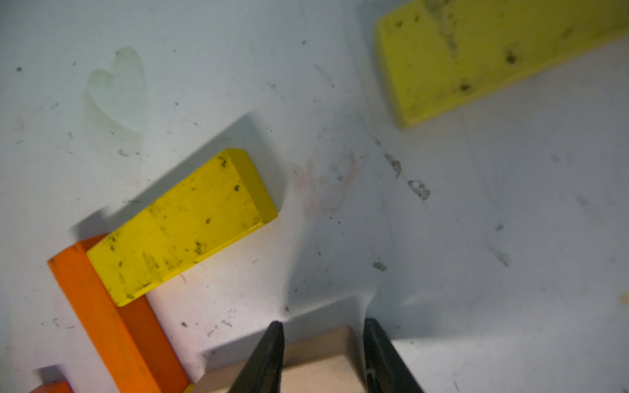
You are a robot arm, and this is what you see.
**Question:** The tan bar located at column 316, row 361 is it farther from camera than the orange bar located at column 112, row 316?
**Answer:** No

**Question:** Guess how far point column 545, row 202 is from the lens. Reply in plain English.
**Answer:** Point column 545, row 202 is at a depth of 74 millimetres.

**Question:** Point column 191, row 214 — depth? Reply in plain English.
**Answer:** Seen from the camera, point column 191, row 214 lies at a depth of 87 millimetres.

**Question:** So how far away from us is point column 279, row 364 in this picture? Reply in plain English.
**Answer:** Seen from the camera, point column 279, row 364 lies at a depth of 87 millimetres.

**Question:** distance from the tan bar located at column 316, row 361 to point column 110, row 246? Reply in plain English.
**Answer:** Measured point to point, the tan bar located at column 316, row 361 and point column 110, row 246 are 102 millimetres apart.

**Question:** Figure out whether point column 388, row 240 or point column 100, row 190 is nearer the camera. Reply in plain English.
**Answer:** Out of point column 100, row 190 and point column 388, row 240, closest to the camera is point column 388, row 240.

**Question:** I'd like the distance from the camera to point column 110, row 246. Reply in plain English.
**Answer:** The distance from the camera to point column 110, row 246 is 100 millimetres.

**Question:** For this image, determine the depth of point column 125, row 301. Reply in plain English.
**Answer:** Point column 125, row 301 is at a depth of 105 millimetres.

